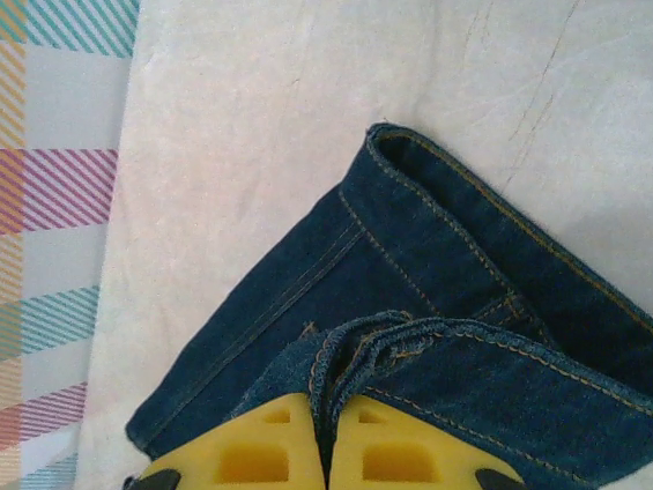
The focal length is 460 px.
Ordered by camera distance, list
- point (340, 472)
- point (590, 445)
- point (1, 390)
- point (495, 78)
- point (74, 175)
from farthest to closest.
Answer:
point (1, 390) → point (74, 175) → point (495, 78) → point (590, 445) → point (340, 472)

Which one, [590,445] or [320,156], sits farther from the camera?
[320,156]

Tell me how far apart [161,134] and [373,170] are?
0.226m

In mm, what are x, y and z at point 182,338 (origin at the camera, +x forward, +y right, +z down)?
(401, -129, 83)

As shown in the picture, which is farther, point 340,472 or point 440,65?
point 440,65

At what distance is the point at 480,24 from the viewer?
0.618 ft

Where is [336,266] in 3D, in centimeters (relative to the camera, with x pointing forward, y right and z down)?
(25.4, 0.6, 1.2)

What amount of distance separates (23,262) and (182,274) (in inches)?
7.37

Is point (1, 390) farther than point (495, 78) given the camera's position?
Yes

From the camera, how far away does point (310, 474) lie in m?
0.062

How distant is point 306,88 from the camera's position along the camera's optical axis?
0.257 metres

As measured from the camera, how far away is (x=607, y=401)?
150 millimetres

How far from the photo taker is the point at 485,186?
0.642 feet

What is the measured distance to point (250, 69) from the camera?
0.287 meters

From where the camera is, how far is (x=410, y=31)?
210 mm

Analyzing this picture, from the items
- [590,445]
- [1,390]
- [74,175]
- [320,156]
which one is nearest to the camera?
[590,445]

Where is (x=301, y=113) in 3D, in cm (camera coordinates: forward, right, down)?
(26.3, -1.5, -7.6)

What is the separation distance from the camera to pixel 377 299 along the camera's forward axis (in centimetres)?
23.8

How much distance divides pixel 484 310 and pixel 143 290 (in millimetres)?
346

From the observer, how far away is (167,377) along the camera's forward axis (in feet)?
1.292

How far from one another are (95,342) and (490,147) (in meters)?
0.532

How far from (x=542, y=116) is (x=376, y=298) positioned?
0.377 feet

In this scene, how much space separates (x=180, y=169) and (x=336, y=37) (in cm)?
17.8
